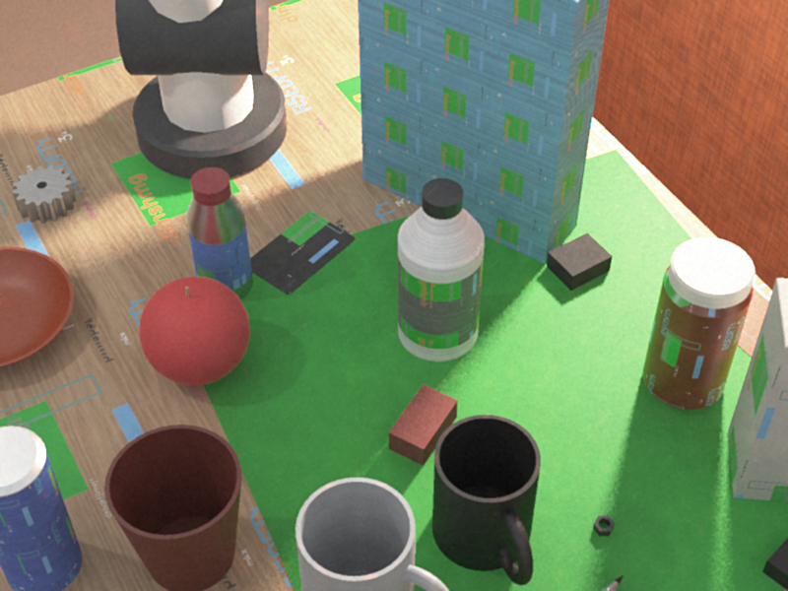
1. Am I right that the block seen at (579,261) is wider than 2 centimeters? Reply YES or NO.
YES
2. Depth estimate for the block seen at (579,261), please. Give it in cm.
106.8 centimeters
